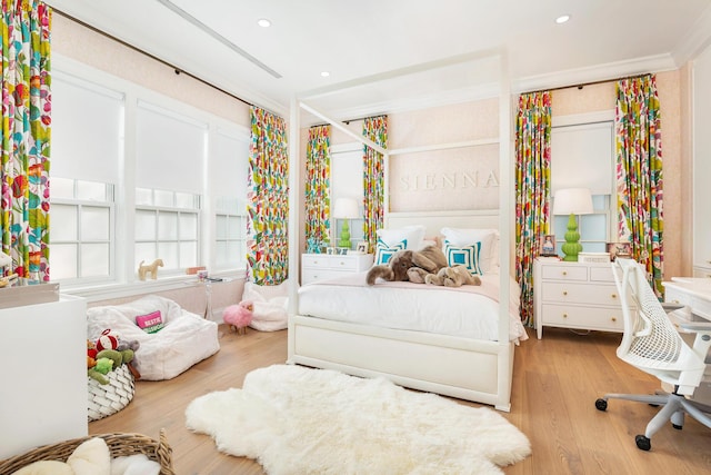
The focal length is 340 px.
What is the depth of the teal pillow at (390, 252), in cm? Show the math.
Edges: (376, 248), (407, 248)
Real size ≈ 32.1 cm
Apparent size = 407 − 376 = 31 px
Distance = focal length × real size ÷ apparent size = 340 × 32.1 ÷ 31 = 352.1 cm
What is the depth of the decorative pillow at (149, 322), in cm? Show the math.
Edges: (136, 325), (162, 318)
Real size ≈ 21.9 cm
Apparent size = √((162 − 136)² + (325 − 318)²) = 27 px
Distance = focal length × real size ÷ apparent size = 340 × 21.9 ÷ 27 = 275.8 cm
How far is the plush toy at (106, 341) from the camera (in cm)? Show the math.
Edges: (96, 340), (119, 340)
Real size ≈ 14.3 cm
Apparent size = 119 − 96 = 23 px
Distance = focal length × real size ÷ apparent size = 340 × 14.3 ÷ 23 = 211.4 cm
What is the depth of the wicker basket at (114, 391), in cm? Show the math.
Edges: (126, 365), (89, 422)
Real size ≈ 37.9 cm
Apparent size = √((126 − 89)² + (422 − 365)²) = 68 px
Distance = focal length × real size ÷ apparent size = 340 × 37.9 ÷ 68 = 189.5 cm
